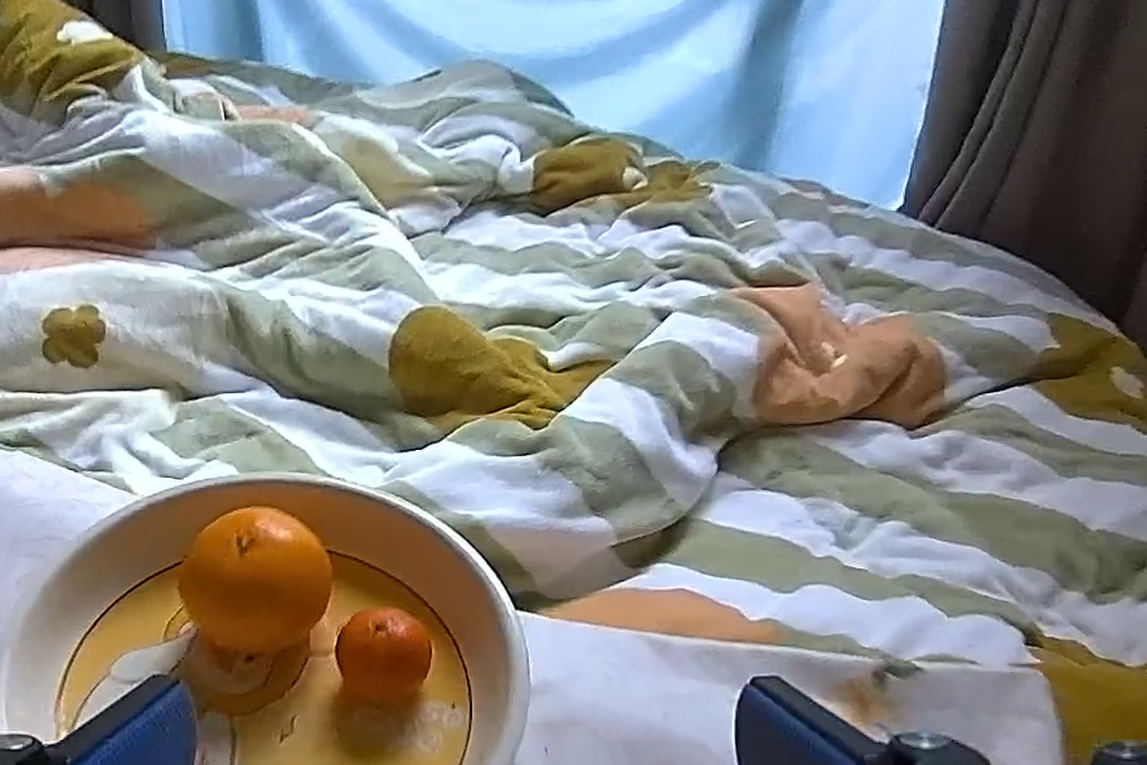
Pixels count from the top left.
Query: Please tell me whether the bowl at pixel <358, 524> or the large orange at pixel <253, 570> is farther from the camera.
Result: The bowl.
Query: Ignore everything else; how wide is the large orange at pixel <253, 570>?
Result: Something like 5.4 centimeters.
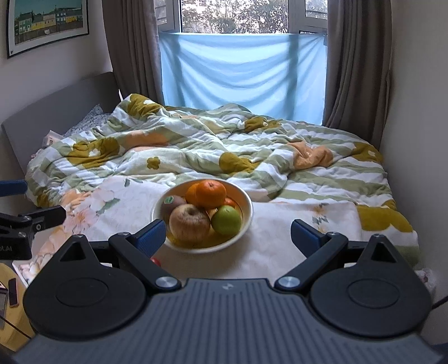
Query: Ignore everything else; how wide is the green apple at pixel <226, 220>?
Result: Something like 5.1 centimeters.
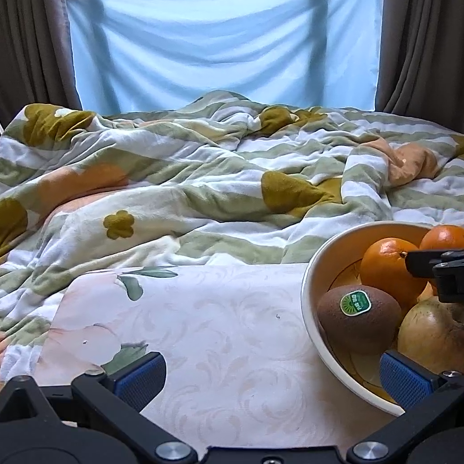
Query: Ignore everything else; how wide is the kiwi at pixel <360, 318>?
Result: Something like 6.0 centimeters.
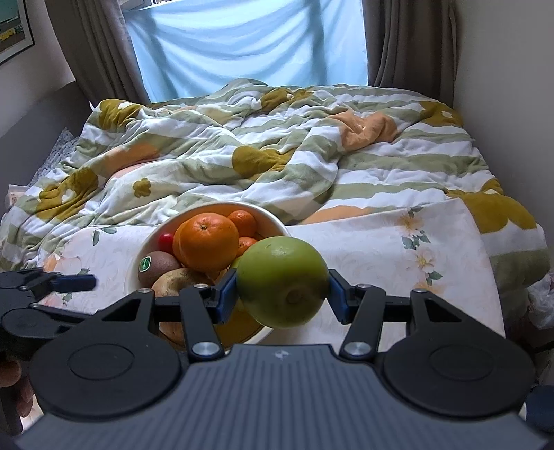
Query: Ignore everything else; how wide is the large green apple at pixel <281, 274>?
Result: Something like 4.4 centimeters.
